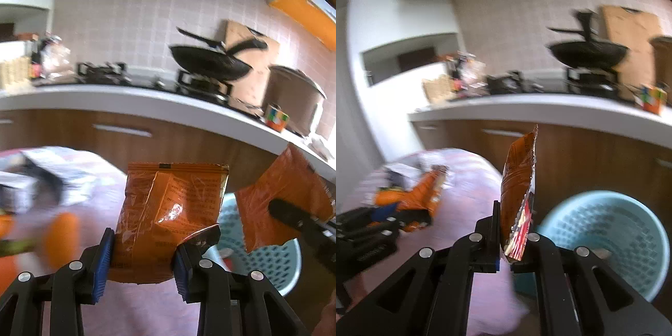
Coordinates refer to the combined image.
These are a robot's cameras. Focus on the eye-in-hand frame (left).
### How wide is the orange snack packet at (164, 216) from the gripper's point of view? A rough figure will do. Answer in a sentence.
To fit around the orange snack packet at (164, 216), the fingers should spread 0.05 m.

### which one closer to camera, the tabletop at (135, 321) or the orange snack packet at (164, 216)? Answer in a sentence.
Of the tabletop at (135, 321) and the orange snack packet at (164, 216), nearest the camera position is the orange snack packet.

